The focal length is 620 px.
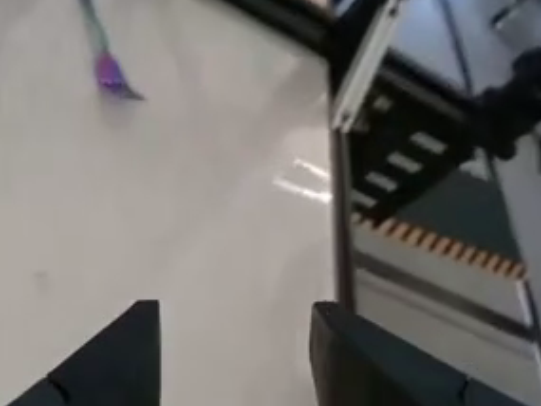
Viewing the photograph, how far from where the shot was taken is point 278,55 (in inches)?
27.05

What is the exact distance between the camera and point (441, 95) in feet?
2.593

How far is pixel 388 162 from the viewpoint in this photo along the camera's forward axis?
85.6 centimetres

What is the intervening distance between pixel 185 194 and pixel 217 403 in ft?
0.549

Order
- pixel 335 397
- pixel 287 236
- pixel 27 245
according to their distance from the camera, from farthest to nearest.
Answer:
pixel 287 236, pixel 27 245, pixel 335 397

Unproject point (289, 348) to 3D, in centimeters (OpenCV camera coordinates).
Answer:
(1.2, 10.8, 46.2)

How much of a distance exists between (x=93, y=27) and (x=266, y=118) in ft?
0.605

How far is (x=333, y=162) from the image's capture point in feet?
2.088

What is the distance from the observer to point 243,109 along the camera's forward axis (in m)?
0.596

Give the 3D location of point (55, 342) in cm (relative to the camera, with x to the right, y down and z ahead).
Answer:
(-13.1, 8.5, 35.8)

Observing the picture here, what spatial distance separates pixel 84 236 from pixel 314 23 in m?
0.415

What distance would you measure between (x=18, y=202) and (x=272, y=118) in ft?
0.944

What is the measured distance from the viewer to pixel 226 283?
462mm

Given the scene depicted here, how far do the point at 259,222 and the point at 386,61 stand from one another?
325 mm

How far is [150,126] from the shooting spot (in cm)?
50.8

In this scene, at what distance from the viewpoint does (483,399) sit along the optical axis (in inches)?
2.89

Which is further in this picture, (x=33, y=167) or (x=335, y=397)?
(x=33, y=167)

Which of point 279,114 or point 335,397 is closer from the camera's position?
point 335,397

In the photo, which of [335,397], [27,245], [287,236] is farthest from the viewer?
[287,236]

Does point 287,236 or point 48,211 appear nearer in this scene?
point 48,211

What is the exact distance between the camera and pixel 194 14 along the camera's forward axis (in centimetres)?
64.2

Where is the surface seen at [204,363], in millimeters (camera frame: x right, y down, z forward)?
(-46, 109, 411)

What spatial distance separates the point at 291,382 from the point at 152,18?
0.369m
